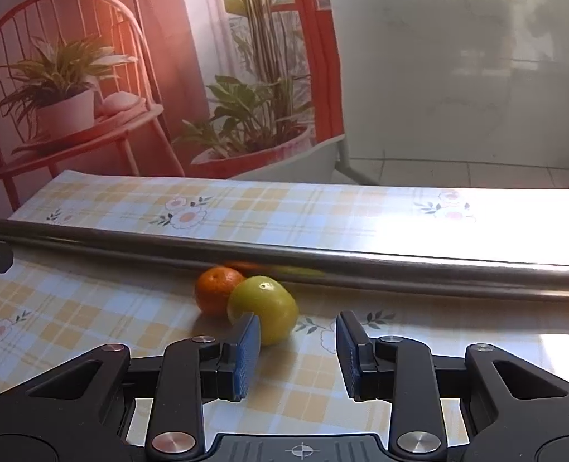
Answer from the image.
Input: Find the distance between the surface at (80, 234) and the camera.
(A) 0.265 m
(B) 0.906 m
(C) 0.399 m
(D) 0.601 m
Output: (C) 0.399 m
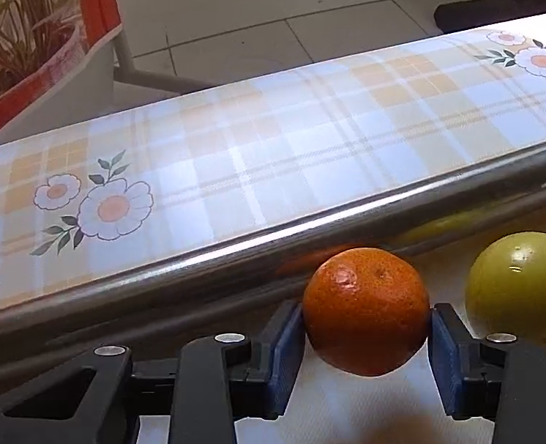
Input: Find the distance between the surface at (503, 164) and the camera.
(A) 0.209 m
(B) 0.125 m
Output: (A) 0.209 m
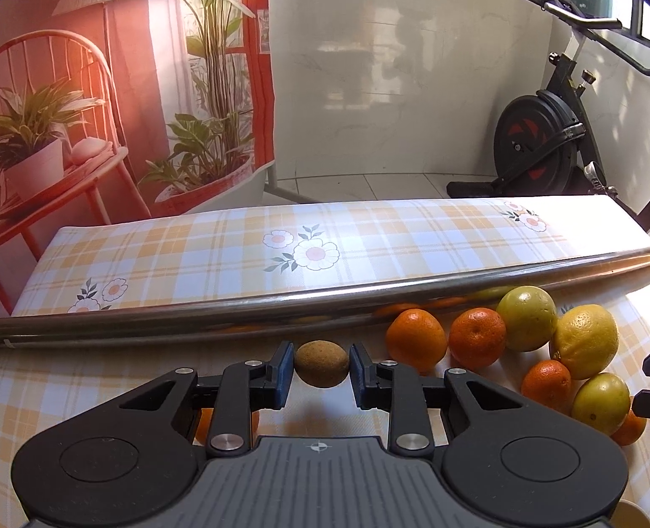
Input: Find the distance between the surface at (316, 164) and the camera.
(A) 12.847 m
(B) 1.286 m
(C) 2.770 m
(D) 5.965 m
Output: (B) 1.286 m
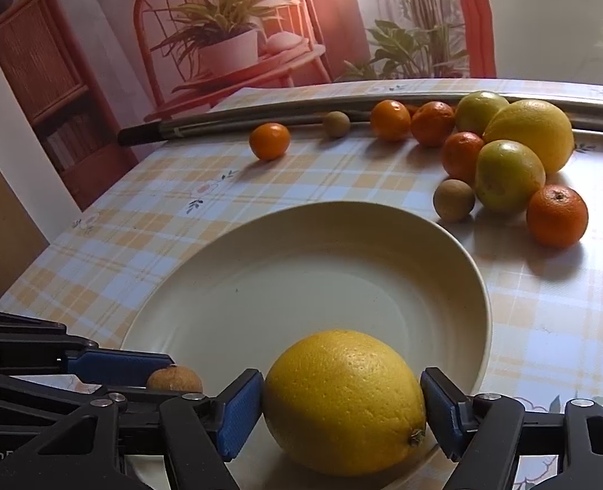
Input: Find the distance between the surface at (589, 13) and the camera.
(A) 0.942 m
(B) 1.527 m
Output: (A) 0.942 m
